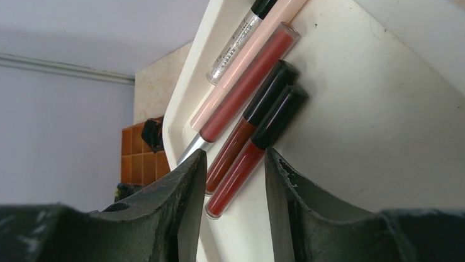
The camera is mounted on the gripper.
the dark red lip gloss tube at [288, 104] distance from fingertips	1.5 inches.
